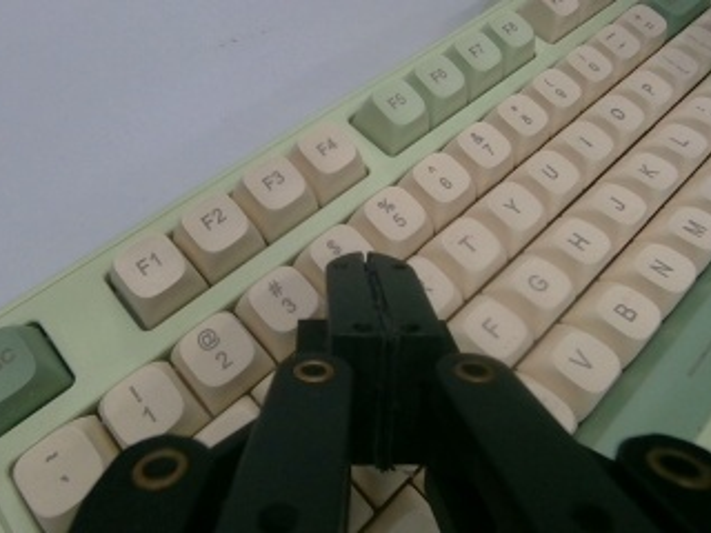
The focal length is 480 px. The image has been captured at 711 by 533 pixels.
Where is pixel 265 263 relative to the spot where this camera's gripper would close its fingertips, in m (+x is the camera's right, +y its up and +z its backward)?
(-0.023, 0.007, -0.007)

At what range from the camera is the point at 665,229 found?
13.8 centimetres

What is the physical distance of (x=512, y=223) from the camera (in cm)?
13.2

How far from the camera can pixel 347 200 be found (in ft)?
0.439

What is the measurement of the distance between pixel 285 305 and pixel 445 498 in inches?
2.17

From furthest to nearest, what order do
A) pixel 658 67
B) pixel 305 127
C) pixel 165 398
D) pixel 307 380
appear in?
pixel 658 67, pixel 305 127, pixel 165 398, pixel 307 380

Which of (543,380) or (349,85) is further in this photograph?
(349,85)

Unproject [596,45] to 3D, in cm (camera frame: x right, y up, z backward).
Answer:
(8.2, 7.6, -17.2)

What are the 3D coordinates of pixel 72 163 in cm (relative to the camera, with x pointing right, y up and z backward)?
(-10.6, 3.9, -17.0)

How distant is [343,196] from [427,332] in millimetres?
68

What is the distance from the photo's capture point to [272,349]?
10.8 cm

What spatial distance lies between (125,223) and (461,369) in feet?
0.433

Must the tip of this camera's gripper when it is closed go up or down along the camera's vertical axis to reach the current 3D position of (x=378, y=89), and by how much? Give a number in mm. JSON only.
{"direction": "up", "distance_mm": 59}

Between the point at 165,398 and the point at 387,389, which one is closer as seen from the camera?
the point at 387,389

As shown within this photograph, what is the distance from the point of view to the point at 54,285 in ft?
0.365

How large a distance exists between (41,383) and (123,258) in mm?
32

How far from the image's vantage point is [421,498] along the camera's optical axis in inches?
3.77

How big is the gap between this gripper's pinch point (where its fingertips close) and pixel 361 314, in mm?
34

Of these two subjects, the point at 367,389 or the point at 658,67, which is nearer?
the point at 367,389

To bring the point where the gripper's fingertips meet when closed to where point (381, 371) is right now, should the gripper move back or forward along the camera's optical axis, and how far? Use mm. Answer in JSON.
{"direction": "back", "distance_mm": 38}

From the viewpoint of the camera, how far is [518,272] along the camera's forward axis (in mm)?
125

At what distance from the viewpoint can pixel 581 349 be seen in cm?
11.6

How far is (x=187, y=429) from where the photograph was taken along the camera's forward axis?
97 mm

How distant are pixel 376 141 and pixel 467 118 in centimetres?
3.1

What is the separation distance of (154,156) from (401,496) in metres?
0.145

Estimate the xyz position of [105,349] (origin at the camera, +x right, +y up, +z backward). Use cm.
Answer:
(-5.8, -1.9, -10.6)

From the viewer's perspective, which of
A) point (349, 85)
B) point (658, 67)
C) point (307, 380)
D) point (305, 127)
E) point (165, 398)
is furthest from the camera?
point (349, 85)
